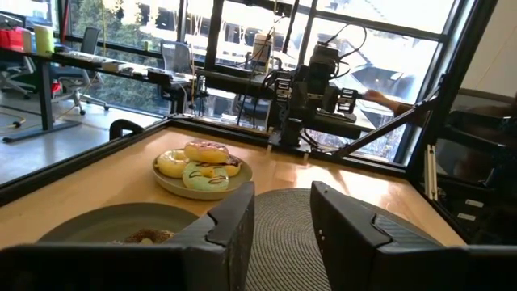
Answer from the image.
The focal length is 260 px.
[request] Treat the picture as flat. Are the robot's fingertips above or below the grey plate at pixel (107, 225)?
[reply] above
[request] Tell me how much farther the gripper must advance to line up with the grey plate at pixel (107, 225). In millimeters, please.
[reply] 181 millimetres
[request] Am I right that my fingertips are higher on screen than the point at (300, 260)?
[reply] yes
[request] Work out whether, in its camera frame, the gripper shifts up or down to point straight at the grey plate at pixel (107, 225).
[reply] down
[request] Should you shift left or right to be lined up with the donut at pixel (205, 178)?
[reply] left
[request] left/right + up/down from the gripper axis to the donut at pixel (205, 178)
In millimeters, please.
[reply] 106 millimetres to the left, 145 millimetres down
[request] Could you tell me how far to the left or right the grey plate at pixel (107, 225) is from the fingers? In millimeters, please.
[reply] 208 millimetres to the left
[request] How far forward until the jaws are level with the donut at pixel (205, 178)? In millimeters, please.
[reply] 306 millimetres
